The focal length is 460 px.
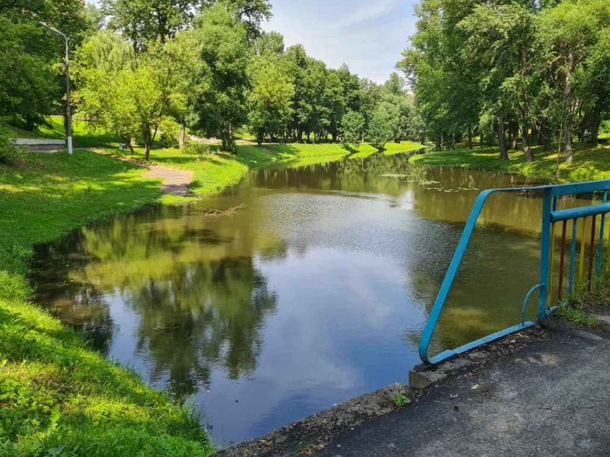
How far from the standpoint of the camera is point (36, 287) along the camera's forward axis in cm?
956

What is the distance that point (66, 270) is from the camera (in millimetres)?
10873

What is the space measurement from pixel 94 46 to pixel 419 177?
27874 mm

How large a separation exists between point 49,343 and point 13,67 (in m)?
13.0

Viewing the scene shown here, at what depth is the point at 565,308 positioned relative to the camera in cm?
470

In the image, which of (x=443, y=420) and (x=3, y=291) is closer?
(x=443, y=420)

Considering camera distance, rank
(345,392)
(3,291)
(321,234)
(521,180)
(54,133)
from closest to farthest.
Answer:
(345,392) < (3,291) < (321,234) < (521,180) < (54,133)

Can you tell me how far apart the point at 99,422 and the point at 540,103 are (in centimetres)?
3682

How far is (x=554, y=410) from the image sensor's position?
3170 millimetres

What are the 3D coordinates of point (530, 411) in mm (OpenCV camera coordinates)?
(1556, 1264, 3160)

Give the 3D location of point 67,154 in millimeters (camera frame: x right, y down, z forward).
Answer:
(-14329, -4465, 27733)

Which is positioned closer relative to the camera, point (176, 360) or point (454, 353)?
point (454, 353)

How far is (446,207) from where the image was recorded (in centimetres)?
1996

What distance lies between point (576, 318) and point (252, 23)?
57852 millimetres

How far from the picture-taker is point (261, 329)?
784cm

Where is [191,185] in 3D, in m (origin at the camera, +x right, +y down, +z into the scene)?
(-6.18, -2.33, 24.94)

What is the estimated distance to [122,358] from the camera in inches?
272

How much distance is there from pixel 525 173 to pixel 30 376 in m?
32.7

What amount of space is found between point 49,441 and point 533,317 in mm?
7091

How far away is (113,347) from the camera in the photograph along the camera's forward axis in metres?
7.22

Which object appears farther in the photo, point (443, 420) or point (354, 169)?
point (354, 169)

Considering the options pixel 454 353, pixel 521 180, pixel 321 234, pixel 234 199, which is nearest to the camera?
pixel 454 353

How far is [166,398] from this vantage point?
5.70 meters
